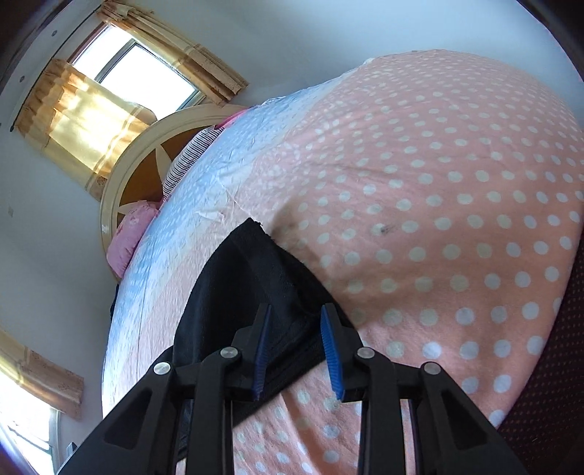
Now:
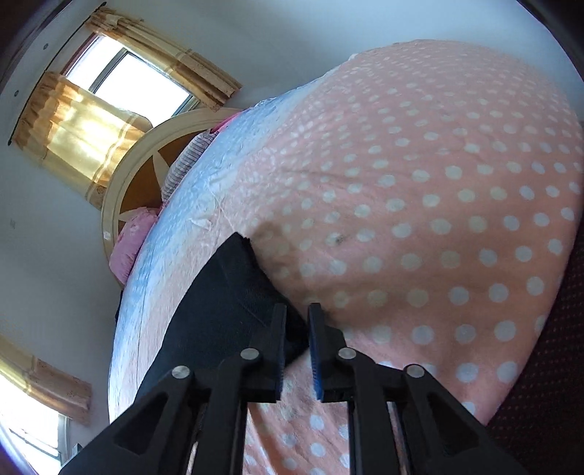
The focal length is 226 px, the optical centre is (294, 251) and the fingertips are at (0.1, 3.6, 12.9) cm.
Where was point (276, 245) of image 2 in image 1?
[315, 235]
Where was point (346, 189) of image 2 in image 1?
[387, 183]
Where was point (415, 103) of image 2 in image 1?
[443, 111]
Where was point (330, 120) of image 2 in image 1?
[359, 119]
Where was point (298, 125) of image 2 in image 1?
[321, 123]
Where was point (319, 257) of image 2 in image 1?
[366, 246]
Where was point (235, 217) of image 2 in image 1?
[257, 209]
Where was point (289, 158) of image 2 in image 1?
[317, 152]
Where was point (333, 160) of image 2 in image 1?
[368, 157]
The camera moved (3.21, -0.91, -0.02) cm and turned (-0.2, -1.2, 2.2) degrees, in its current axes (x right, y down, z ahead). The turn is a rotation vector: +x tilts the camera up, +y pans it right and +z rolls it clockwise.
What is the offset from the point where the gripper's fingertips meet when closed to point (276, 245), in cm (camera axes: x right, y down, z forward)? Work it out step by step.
Same point in image 1: (315, 235)
Lens distortion: small
With the camera's turn undone = (315, 235) rotated by (0.2, 1.2, -2.2) degrees = (319, 233)
Parallax in x = 319 - 276 = 43 px
Pixels from centre = 319 - 294 = 25 px
Depth = (focal length * move right - pixels from centre * move ahead) / parallax = (226 * 3.21 - 25 * (-0.02)) / 43 = (725.46 - (-0.5)) / 43 = 725.96 / 43 = 16.9 cm
Right of the camera = (x - centre x) * depth / focal length = (276 - 294) * 16.9 / 226 = -1.3 cm
Down from the camera = (y - centre y) * depth / focal length = (245 - 251) * 16.9 / 226 = -0.4 cm
From the fingertips = (right, down, depth) - fingertips = (-1.3, -0.4, 16.9) - (0.1, 3.6, 12.9) = (-1.4, -4.0, 4.0) cm
Is that point where the fingertips would close? no
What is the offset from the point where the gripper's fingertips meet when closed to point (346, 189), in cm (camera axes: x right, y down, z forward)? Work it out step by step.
Same point in image 1: (387, 183)
Lens distortion: too large to triangulate
Depth ≈ 14.8 cm
Right of the camera ≈ 3.6 cm
Down from the camera ≈ -4.3 cm
From the fingertips = (right, down, depth) - fingertips = (3.6, -4.3, 14.8) - (0.1, 3.6, 12.9) = (3.5, -7.9, 1.9) cm
Is that point where the fingertips would close? no
